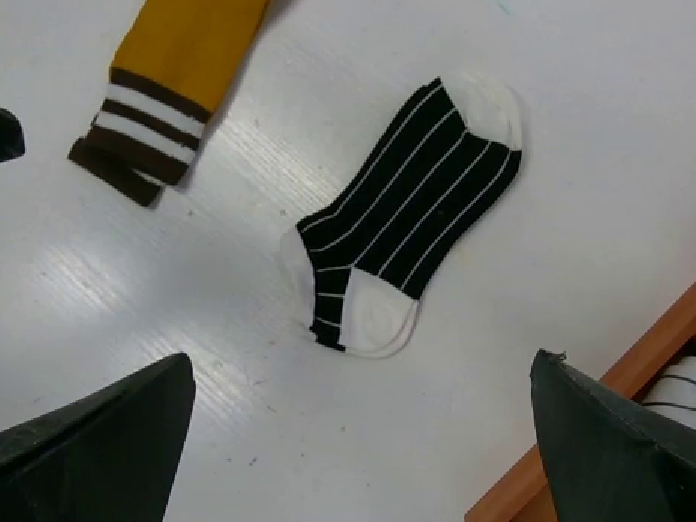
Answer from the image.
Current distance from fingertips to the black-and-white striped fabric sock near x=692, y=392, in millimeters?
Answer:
250 millimeters
